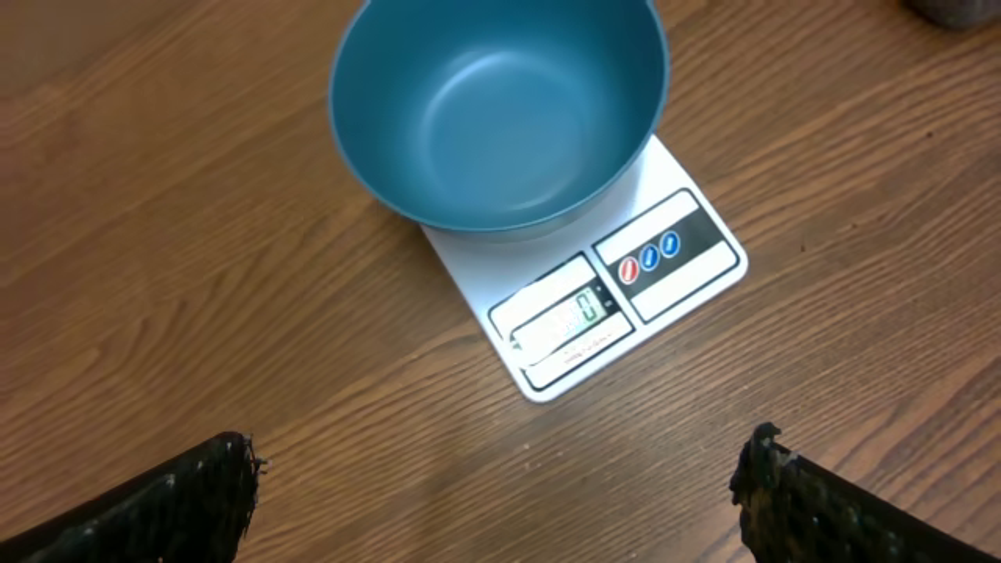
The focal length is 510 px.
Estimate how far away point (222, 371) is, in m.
0.336
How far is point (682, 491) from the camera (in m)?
0.279
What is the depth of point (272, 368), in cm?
33.1
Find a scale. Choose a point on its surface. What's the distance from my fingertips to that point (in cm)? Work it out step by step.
Where the fingertips would meet: pixel (496, 462), depth ≈ 9.5 cm
Scale: pixel (574, 291), depth ≈ 29.7 cm
Forward = object depth − fingertip depth = 29.7 − 9.5 = 20.2 cm
Right of the fingertips ≈ 4.3 cm
Down from the fingertips ≈ -2.9 cm
Total distance = √(forward² + right² + down²) = √(20.2² + 4.3² + (-2.9)²) = 20.9 cm
